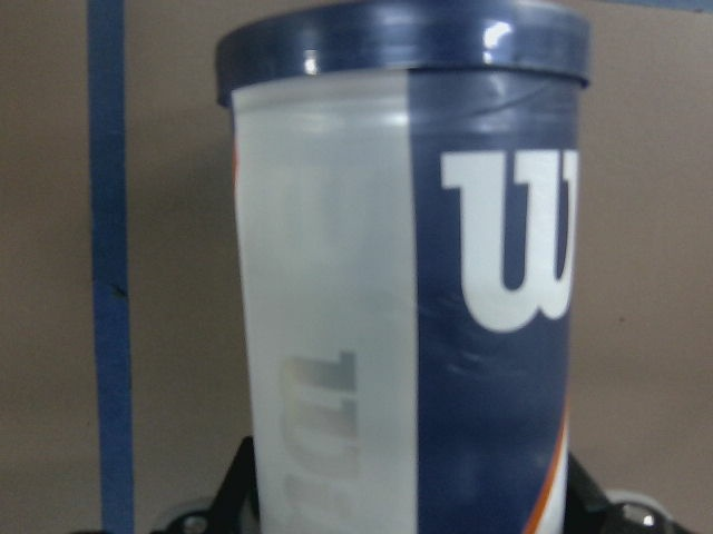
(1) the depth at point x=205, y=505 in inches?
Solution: 6.5 inches.
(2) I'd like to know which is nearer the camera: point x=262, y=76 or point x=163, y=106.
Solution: Point x=262, y=76.
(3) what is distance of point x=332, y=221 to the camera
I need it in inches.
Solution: 3.3 inches.
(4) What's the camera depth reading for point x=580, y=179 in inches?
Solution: 6.5 inches.
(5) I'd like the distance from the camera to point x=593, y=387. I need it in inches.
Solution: 7.0 inches.
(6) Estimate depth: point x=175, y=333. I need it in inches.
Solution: 6.2 inches.
